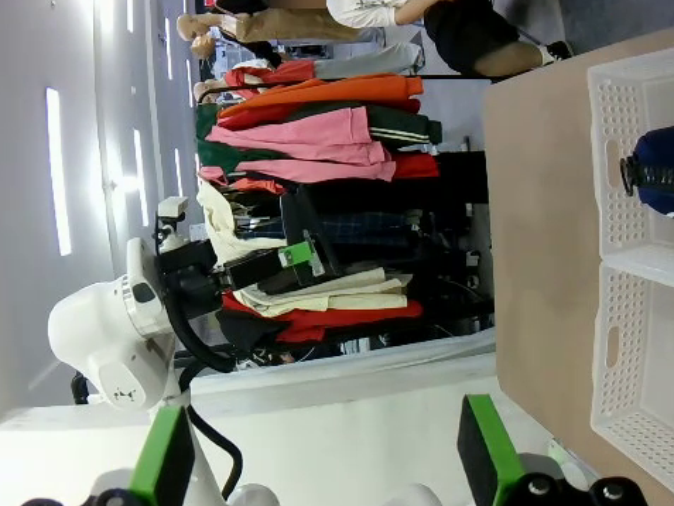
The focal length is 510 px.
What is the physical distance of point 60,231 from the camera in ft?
9.56

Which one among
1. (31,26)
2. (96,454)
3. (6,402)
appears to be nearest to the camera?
(96,454)

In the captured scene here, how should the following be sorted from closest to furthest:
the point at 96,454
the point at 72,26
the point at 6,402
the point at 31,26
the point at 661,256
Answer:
1. the point at 661,256
2. the point at 96,454
3. the point at 6,402
4. the point at 31,26
5. the point at 72,26

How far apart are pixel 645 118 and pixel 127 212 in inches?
181.56

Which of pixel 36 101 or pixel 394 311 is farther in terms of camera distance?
pixel 36 101

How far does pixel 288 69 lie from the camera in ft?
10.32

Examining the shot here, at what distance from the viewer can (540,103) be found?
0.72 meters

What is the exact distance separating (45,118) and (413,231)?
2.41 metres

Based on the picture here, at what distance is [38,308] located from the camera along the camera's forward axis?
2468 millimetres

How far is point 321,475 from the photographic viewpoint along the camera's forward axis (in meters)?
1.86

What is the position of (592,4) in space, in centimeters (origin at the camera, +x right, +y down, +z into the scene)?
(96.9, -93.4, 160.9)

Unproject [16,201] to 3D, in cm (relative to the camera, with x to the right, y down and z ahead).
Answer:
(-169.5, -28.1, 233.9)

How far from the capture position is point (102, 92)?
4.00 m

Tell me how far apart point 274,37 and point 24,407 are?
8.020 ft

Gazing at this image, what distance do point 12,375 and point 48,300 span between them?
2.149ft

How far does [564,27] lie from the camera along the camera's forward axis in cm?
182.6

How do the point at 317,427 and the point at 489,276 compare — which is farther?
the point at 489,276

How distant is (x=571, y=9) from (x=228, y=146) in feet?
4.82

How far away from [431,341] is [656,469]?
2.05 m

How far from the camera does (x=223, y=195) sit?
6.281 feet

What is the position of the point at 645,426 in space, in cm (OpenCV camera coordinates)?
(37.5, 20.7, 51.8)

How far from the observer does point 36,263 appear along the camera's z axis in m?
2.51

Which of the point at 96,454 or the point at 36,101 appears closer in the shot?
the point at 96,454
